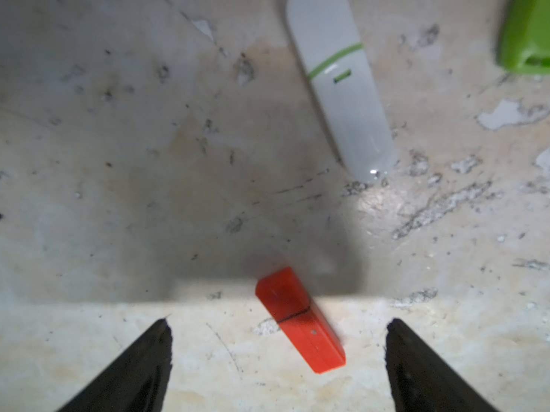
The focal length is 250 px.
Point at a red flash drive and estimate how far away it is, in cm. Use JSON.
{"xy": [281, 293], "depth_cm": 10.3}
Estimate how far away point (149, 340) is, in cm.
8.0
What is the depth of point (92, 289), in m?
0.106
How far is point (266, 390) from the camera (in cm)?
13.3
